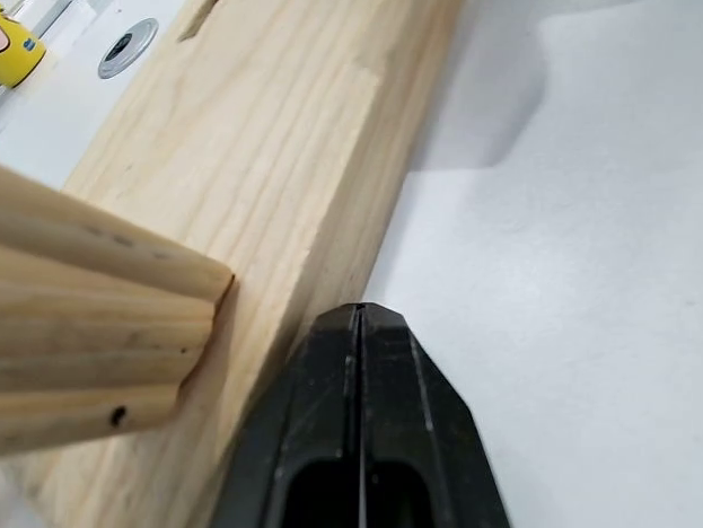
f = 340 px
Query: Looking at this photo, what's the depth of the spot at column 208, row 298?
[A] 0.085 meters [B] 0.056 meters
Result: A
Query: Looking at this photo, what's the depth of the spot at column 586, row 79?
[A] 0.568 meters [B] 0.193 meters [C] 0.331 meters [D] 0.112 meters
Result: D
Query: Looking at this photo, what's the depth of the spot at column 96, row 68?
[A] 0.306 meters [B] 0.149 meters [C] 0.628 meters
Result: A
